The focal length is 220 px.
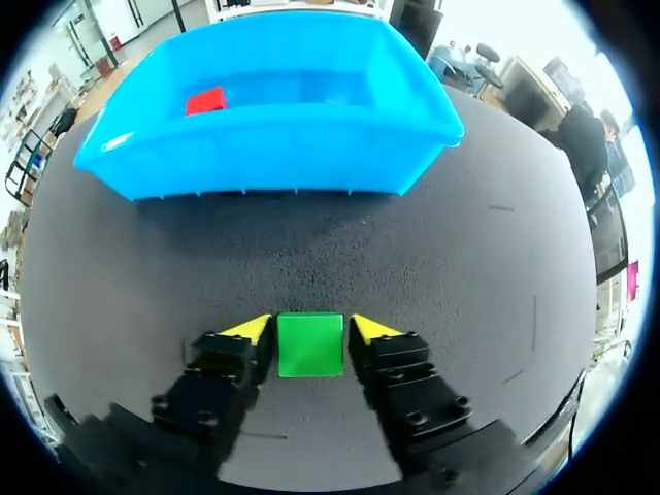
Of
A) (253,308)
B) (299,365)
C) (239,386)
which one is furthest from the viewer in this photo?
(253,308)

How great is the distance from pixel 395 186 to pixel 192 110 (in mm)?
154

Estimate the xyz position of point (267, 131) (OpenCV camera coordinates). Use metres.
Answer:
(-0.021, -0.045, 0.081)

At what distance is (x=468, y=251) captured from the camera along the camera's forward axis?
0.14 m

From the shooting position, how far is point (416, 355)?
68mm

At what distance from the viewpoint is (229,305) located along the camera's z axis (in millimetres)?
118

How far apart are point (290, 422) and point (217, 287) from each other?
0.318ft

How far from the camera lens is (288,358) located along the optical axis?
0.09 m

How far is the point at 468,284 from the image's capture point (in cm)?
12.8

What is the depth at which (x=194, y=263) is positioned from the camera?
123 millimetres

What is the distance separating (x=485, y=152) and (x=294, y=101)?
0.20m

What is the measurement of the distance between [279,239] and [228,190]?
49 millimetres

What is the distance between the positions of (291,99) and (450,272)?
0.19 meters

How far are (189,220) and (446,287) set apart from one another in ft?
0.59

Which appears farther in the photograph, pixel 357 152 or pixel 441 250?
pixel 441 250

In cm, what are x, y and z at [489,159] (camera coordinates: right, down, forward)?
(17.9, -8.5, 16.5)

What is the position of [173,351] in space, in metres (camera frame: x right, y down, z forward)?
(-0.094, 0.072, 0.106)

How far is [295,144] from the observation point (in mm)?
92

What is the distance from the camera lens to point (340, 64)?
169 mm

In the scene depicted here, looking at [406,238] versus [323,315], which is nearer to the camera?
[323,315]

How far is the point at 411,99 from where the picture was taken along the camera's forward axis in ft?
0.34

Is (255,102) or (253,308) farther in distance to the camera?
(255,102)

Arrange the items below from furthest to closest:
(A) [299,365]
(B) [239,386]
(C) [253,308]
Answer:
(C) [253,308], (A) [299,365], (B) [239,386]
